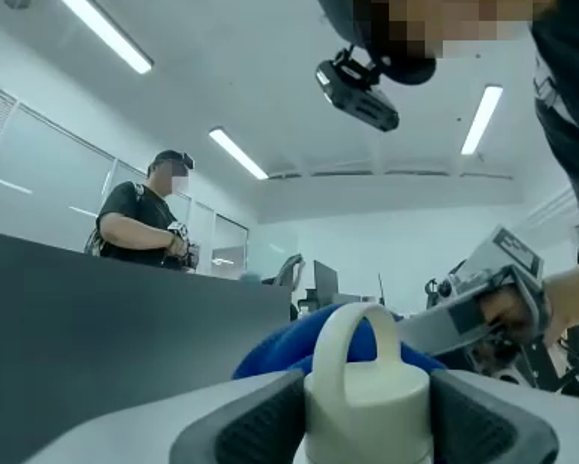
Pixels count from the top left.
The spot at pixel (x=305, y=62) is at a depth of 2.26 metres.
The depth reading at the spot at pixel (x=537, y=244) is 2.19 metres.
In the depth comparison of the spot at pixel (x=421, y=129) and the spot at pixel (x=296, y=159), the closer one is the spot at pixel (x=421, y=129).
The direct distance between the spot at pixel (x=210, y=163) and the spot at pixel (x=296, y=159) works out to 1.38 metres.
